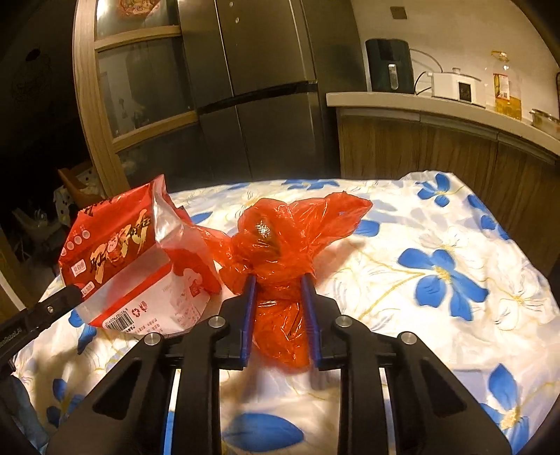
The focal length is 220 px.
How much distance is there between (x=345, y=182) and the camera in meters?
0.360

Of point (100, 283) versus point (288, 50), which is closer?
point (100, 283)

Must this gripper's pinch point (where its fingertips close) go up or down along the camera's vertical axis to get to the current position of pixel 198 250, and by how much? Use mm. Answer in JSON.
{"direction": "up", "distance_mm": 22}

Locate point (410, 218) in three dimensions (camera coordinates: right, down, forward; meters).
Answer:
(0.171, -0.013, 0.244)

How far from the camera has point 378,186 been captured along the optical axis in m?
0.335

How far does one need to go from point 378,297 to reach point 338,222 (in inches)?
2.60

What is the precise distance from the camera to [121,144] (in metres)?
0.780

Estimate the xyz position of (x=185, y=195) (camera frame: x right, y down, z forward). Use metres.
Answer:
(-0.190, -0.069, 0.409)

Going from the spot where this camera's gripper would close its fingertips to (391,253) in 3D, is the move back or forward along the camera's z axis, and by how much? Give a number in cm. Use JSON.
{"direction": "forward", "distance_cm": 5.6}

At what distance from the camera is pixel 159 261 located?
0.433ft

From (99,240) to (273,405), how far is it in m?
0.168

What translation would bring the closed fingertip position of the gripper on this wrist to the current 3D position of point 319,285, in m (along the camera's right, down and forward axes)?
(0.031, 0.009, 0.039)

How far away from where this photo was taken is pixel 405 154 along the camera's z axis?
2.063 feet

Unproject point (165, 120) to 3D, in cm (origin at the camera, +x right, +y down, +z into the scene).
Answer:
(-59.8, -57.4, 92.8)

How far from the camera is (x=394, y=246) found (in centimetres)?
19.4

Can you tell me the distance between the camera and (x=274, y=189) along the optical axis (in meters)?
0.348

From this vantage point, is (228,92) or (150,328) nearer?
(150,328)

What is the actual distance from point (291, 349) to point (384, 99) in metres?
0.752

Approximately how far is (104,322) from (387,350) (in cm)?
20.0

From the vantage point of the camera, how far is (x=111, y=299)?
0.125 meters

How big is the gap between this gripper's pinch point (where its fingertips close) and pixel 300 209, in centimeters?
5.1

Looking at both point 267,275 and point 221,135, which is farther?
point 221,135

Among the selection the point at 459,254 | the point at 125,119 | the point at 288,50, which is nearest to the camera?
the point at 459,254

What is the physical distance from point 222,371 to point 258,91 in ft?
2.815

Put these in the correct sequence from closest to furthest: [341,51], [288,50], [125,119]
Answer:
[288,50] → [341,51] → [125,119]

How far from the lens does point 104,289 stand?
12.3 cm

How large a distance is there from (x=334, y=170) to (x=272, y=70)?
46.5 cm
